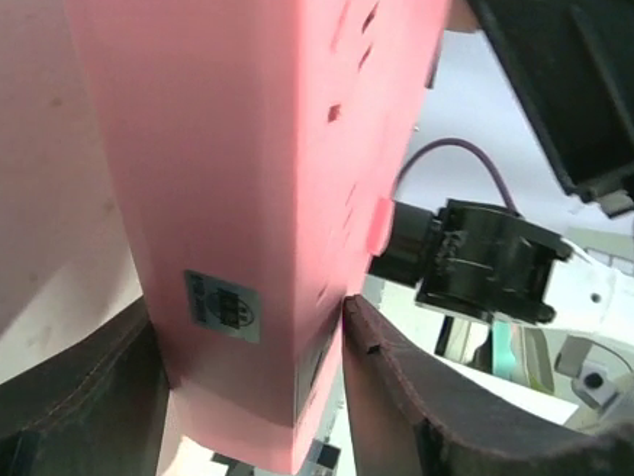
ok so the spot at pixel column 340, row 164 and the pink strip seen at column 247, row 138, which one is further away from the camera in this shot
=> The spot at pixel column 340, row 164
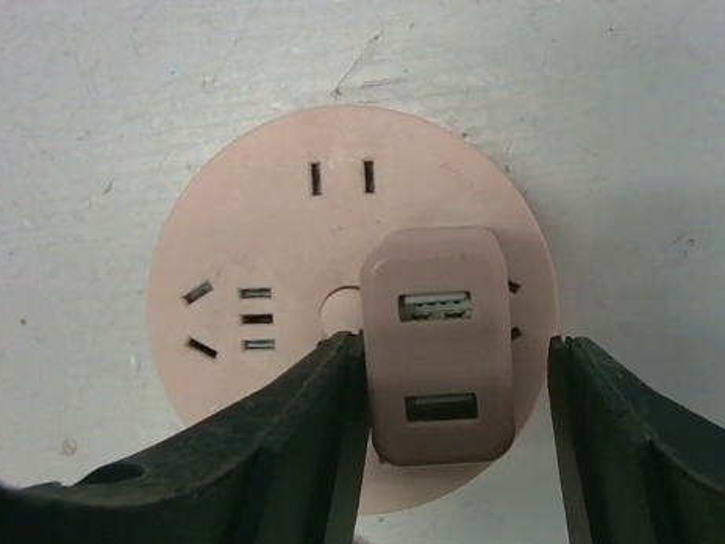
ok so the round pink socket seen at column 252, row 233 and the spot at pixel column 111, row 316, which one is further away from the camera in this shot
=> The spot at pixel column 111, row 316
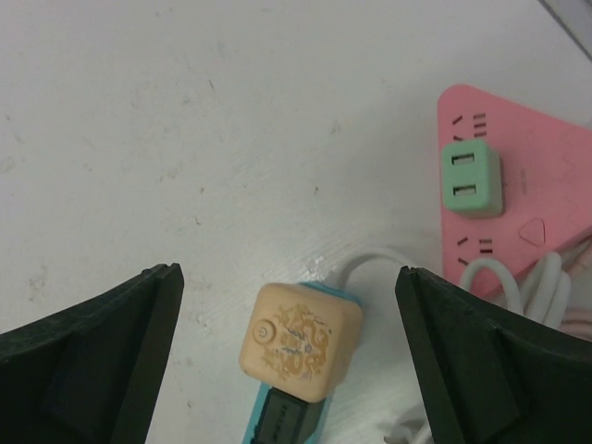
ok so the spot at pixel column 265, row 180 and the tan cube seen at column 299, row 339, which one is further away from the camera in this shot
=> The spot at pixel column 265, row 180
